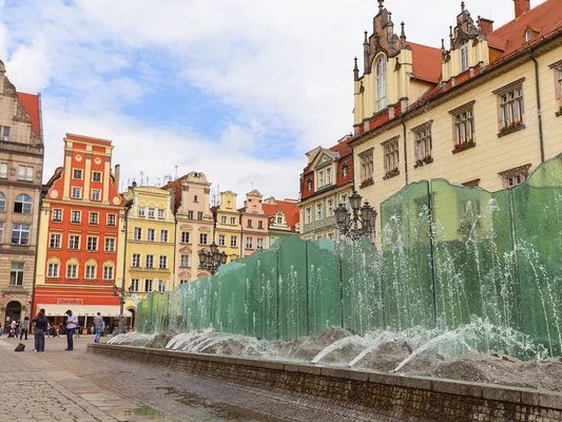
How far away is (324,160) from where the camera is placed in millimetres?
45071

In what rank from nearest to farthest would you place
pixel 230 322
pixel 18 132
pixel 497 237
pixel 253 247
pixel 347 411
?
pixel 347 411
pixel 497 237
pixel 230 322
pixel 18 132
pixel 253 247

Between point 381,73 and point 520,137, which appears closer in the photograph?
point 520,137

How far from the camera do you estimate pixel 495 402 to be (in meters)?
5.82

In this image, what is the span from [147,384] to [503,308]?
22.4 ft

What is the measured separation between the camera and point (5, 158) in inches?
2117

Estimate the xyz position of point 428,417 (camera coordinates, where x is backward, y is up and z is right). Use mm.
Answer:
(-6504, -2254, 1614)

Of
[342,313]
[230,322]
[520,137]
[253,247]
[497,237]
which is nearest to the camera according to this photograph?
[497,237]

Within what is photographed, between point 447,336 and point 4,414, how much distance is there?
664cm

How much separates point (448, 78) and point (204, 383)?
22.1m

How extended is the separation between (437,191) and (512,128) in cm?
1566

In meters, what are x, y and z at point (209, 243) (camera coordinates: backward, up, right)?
(-64.04, -3.47, -7.73)

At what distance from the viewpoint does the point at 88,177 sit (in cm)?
5783

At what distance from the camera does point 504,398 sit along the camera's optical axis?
5.70 meters

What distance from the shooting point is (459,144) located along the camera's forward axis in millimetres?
27522

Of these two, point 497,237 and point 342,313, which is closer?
point 497,237

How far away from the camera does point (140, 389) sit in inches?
423

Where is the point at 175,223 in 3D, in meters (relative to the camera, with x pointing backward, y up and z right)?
(-62.22, -1.27, -11.04)

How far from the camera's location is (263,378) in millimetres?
9960

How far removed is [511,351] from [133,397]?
595 centimetres

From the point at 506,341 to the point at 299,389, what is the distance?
3.18 meters

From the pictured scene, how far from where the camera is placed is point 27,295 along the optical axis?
174ft

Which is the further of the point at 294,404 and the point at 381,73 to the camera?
the point at 381,73
